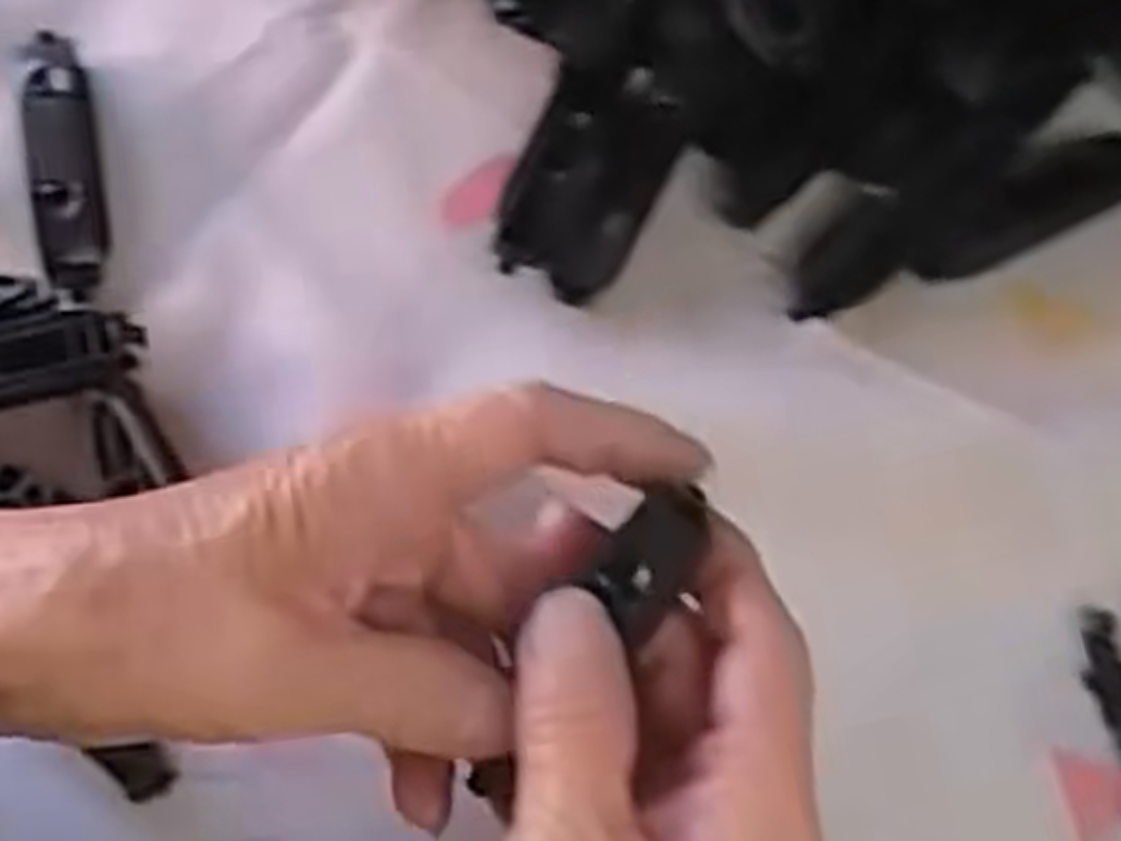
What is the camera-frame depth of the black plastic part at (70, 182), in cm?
43.5
